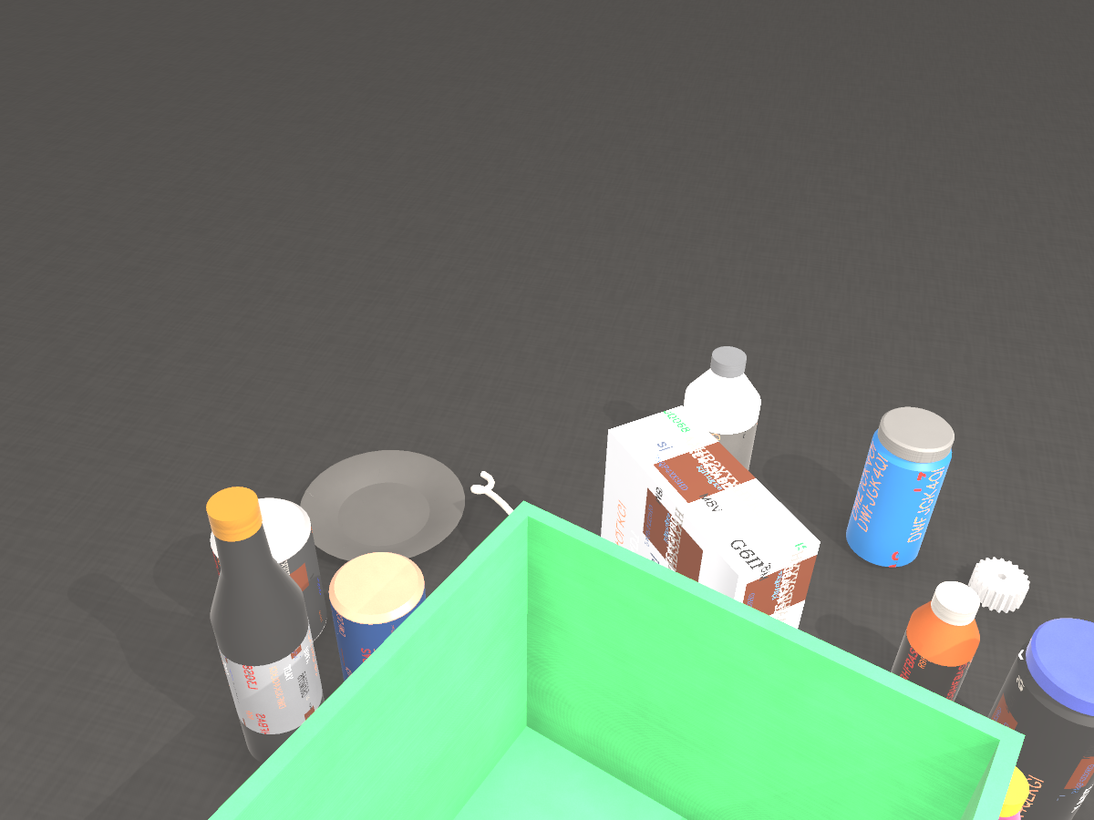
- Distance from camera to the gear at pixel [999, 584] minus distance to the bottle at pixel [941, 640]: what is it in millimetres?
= 132
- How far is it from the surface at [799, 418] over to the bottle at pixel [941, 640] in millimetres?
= 372
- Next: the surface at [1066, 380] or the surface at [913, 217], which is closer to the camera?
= surface at [1066, 380]
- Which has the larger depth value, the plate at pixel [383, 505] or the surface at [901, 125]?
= surface at [901, 125]
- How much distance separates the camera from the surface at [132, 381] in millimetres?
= 1079
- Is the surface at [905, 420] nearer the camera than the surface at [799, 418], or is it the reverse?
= surface at [905, 420]
